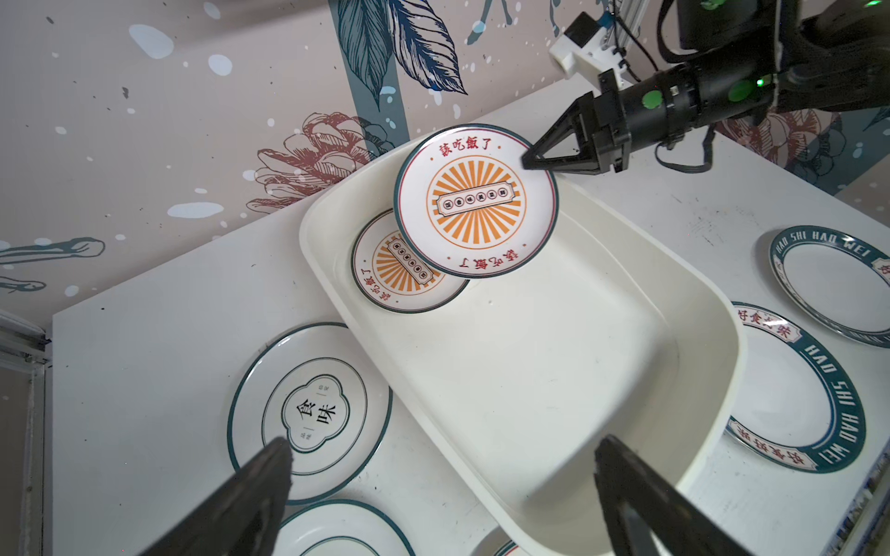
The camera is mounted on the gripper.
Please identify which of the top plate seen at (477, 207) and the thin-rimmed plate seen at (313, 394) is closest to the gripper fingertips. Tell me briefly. Should be the top plate.
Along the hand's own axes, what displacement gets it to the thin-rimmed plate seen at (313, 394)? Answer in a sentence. It's 14.9 cm to the left, 20.0 cm down and 21.0 cm forward.
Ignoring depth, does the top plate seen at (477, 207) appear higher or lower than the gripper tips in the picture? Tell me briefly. The top plate seen at (477, 207) is higher in the picture.
